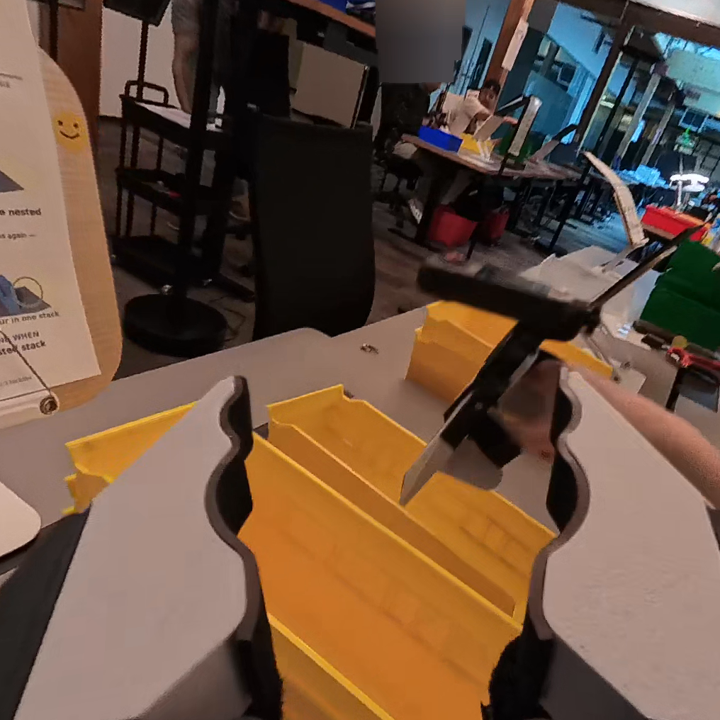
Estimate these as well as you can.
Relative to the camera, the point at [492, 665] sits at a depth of 13 in.
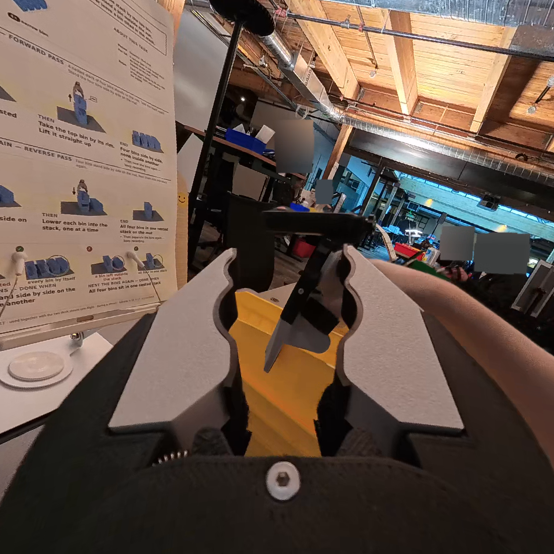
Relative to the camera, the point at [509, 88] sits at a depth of 156 in.
